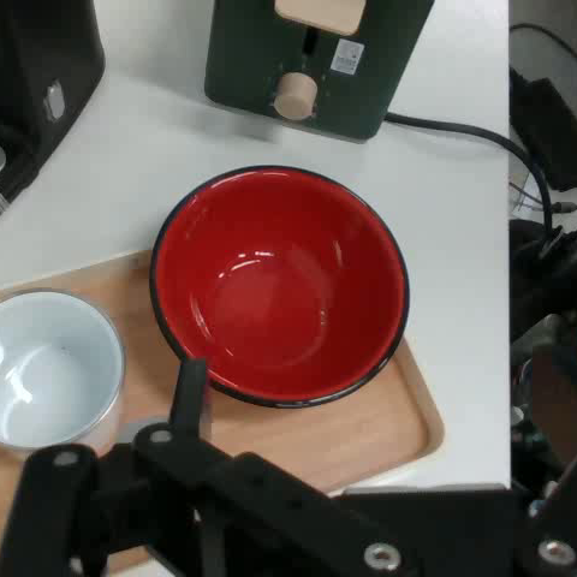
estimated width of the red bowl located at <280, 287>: 0.155 meters
